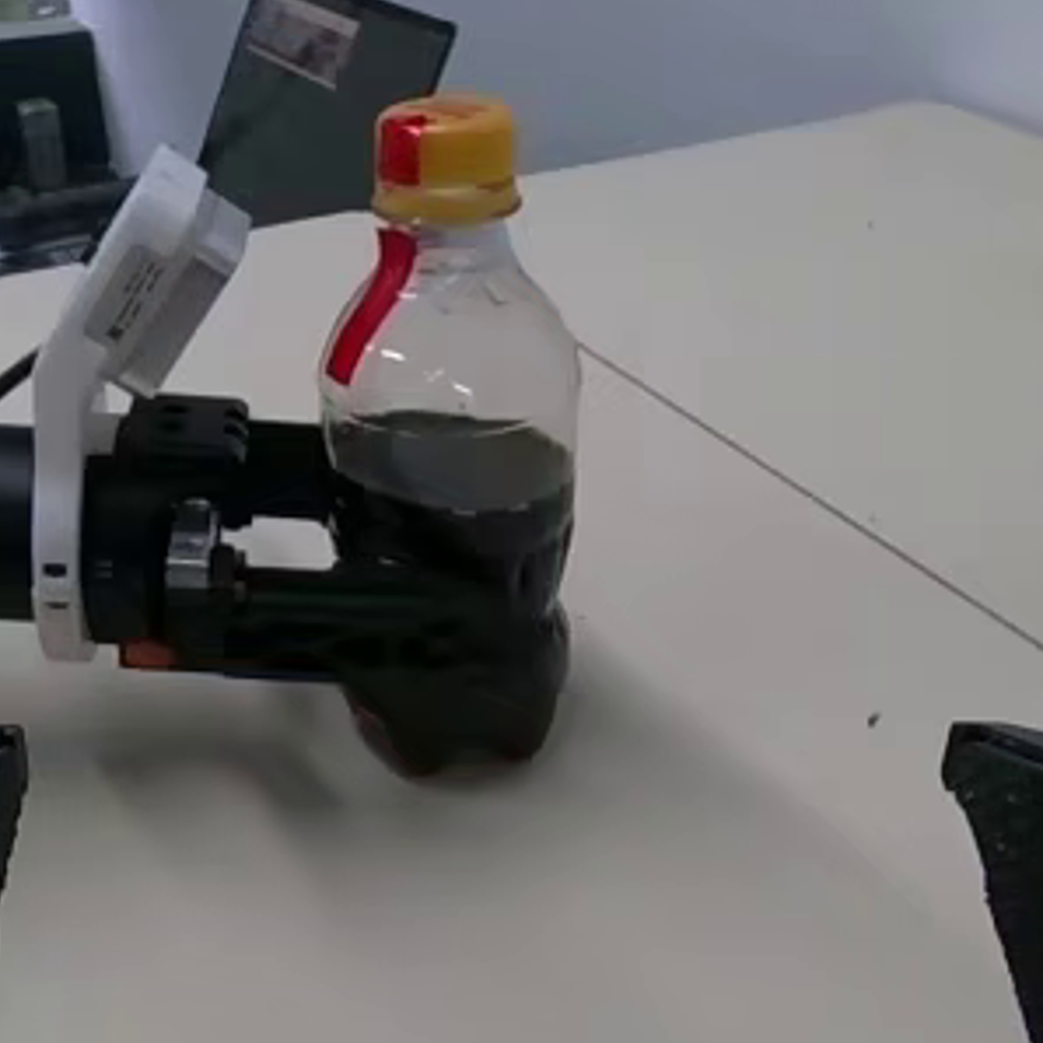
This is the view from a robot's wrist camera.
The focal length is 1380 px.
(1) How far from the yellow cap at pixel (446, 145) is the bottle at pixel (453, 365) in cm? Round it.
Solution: roughly 5 cm
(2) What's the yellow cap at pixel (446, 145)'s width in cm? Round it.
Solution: roughly 3 cm
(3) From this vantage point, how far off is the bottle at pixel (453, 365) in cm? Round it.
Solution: roughly 29 cm
